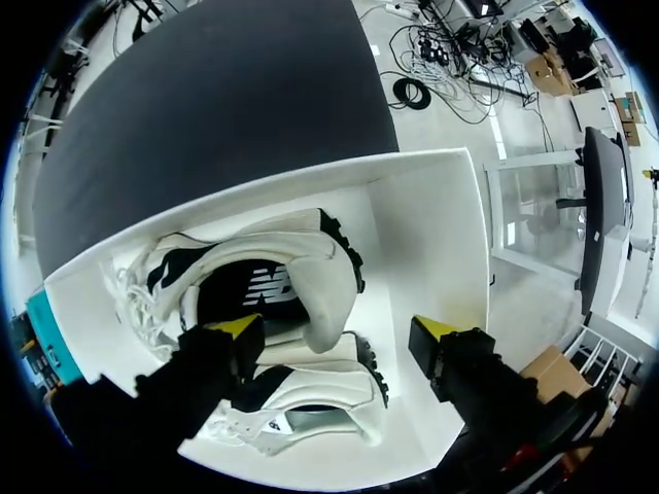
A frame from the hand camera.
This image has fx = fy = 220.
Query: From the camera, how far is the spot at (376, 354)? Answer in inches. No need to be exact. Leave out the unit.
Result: 9
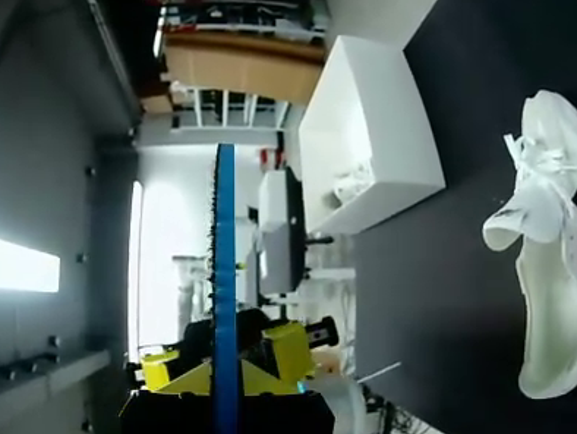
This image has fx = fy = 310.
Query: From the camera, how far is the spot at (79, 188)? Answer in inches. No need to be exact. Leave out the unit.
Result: 150
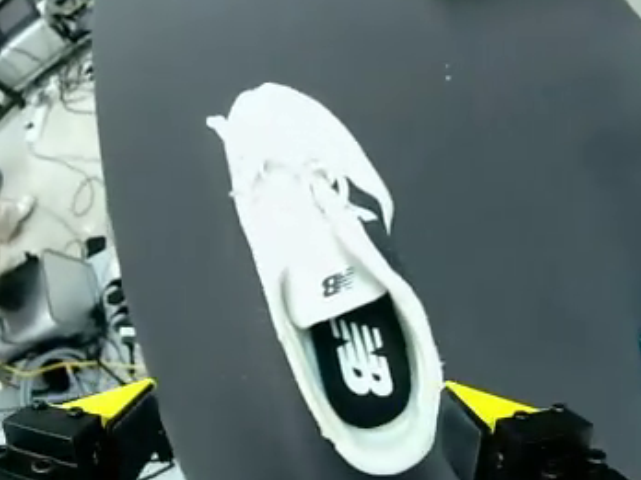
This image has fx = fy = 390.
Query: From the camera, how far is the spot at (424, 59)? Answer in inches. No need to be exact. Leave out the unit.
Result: 13
